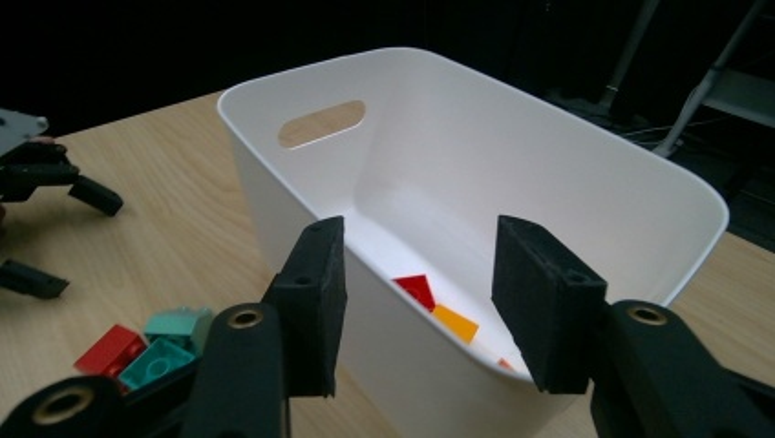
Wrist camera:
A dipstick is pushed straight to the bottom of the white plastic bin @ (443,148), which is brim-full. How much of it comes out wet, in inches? 5.7 in
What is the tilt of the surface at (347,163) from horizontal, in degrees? 87 degrees
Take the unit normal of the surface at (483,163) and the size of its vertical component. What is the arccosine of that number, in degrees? 88 degrees
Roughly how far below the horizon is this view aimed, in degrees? 43 degrees
